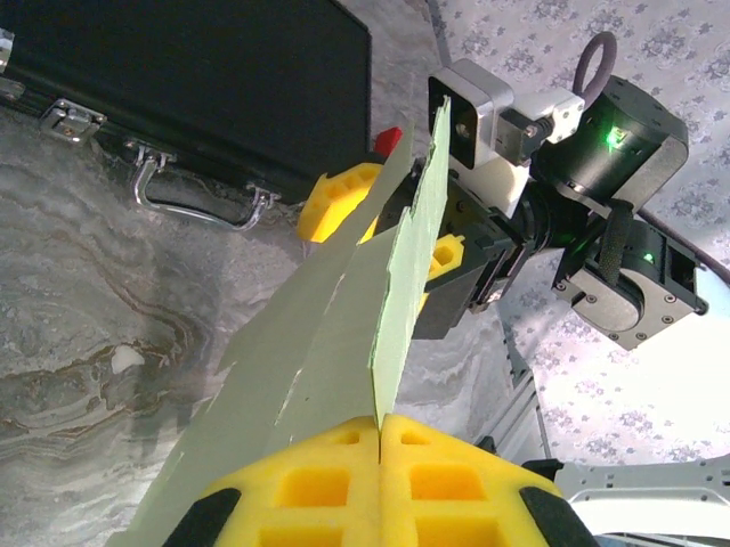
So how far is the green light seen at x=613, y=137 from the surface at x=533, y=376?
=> 688 millimeters.
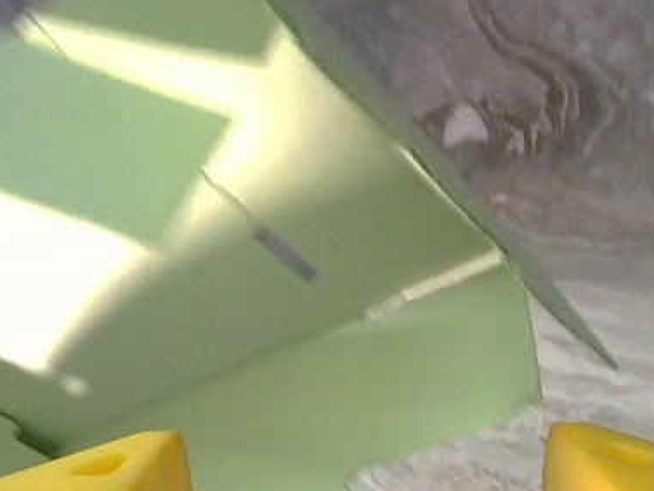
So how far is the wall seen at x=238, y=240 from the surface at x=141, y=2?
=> 59 millimeters.
